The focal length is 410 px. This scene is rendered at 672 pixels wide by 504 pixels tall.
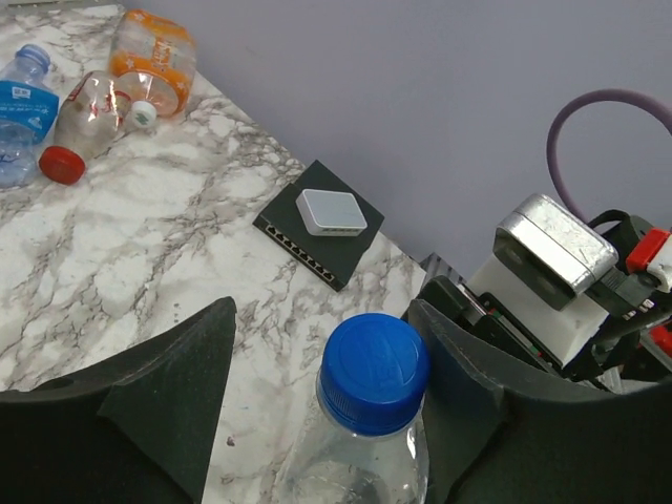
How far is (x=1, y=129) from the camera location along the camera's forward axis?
15.79 inches

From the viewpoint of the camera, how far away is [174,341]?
0.102m

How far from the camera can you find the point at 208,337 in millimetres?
119

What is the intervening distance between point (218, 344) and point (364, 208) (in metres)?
0.600

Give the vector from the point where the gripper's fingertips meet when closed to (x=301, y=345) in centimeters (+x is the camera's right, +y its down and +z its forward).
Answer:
(-4.0, 9.3, 36.7)

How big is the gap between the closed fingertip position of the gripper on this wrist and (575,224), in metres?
0.106

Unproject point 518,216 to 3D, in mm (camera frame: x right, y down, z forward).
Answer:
(73, -16, 168)

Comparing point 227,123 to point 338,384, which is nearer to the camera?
point 338,384

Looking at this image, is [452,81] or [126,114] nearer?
[126,114]

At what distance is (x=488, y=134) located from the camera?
2.094 feet

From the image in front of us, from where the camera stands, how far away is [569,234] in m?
0.161

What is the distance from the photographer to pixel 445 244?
0.773 m

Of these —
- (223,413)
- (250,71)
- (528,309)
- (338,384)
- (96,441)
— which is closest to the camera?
(96,441)

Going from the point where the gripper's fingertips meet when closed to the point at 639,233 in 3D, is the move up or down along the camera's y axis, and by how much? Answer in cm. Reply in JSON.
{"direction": "up", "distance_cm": 3.1}

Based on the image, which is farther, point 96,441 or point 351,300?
point 351,300

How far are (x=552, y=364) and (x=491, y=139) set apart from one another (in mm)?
525

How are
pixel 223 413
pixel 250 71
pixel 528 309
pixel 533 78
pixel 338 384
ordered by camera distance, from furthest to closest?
pixel 250 71, pixel 533 78, pixel 223 413, pixel 528 309, pixel 338 384

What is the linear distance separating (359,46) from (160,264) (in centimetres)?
44.0

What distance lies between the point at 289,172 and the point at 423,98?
0.811ft

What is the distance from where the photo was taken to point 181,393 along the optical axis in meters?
0.099

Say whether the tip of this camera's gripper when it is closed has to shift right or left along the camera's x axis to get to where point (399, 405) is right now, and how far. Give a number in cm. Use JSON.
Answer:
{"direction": "right", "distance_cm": 2.2}

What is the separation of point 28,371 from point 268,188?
0.391 meters

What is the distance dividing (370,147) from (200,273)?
1.241 ft

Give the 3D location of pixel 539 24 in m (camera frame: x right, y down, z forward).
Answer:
(0.267, -0.311, 0.544)

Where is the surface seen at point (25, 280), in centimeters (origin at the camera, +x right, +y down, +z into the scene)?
(-29.2, 2.2, 37.9)

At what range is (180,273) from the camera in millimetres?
475

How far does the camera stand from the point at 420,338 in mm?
116
